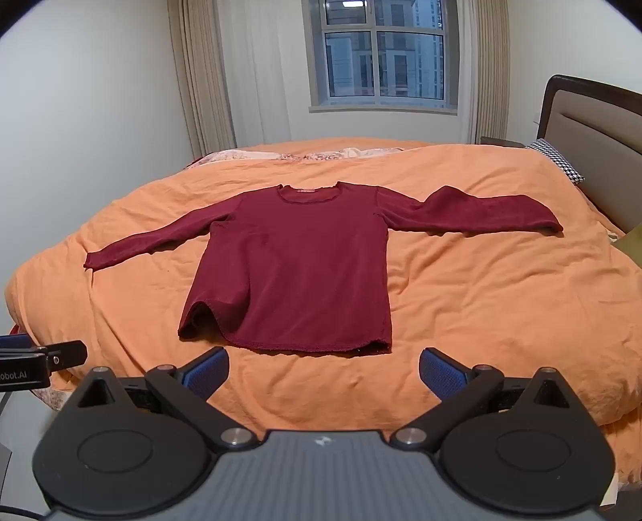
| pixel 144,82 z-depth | 6.0 ft. |
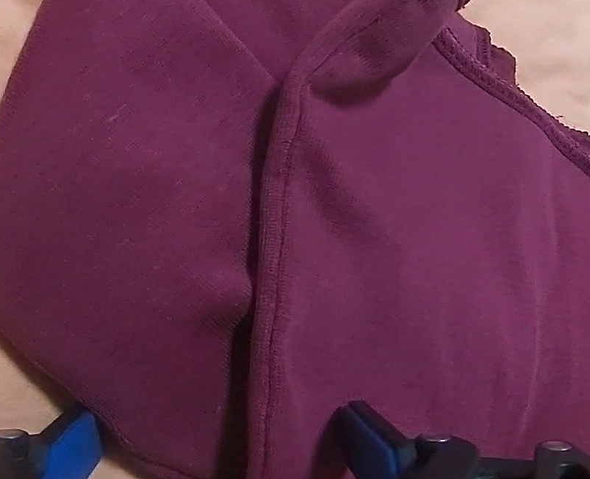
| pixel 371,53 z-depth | 0.6 ft. |
